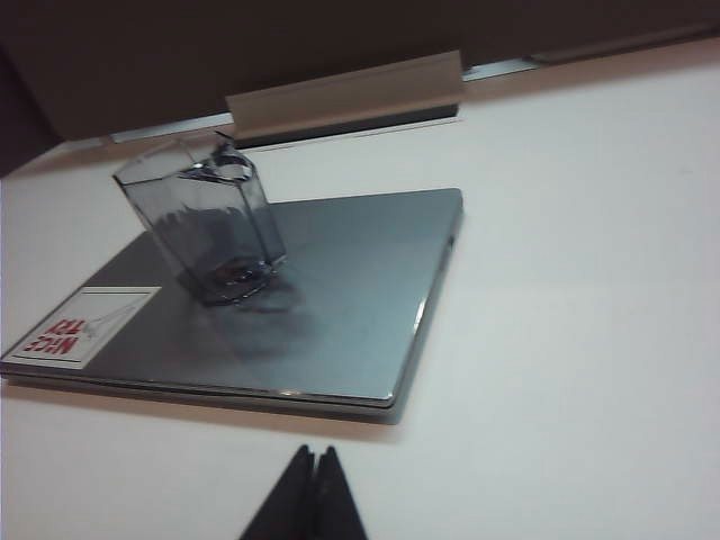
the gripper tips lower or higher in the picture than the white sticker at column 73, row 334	lower
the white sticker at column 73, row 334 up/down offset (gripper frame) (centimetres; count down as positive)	16.7
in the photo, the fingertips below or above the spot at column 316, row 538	above
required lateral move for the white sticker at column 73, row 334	left
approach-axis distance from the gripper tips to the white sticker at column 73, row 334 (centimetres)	24.2
